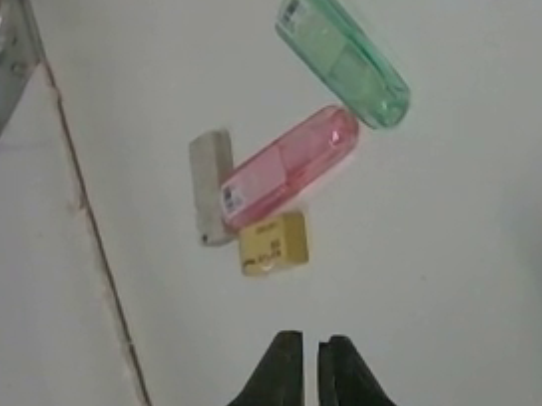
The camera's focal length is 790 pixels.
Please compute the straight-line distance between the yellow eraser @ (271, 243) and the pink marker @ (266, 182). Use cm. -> 2.8 centimeters
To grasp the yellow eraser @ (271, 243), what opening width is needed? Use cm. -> 2.3 centimeters
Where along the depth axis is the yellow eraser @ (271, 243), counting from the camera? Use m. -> 0.341 meters
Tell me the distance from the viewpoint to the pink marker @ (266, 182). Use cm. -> 34.7 centimeters
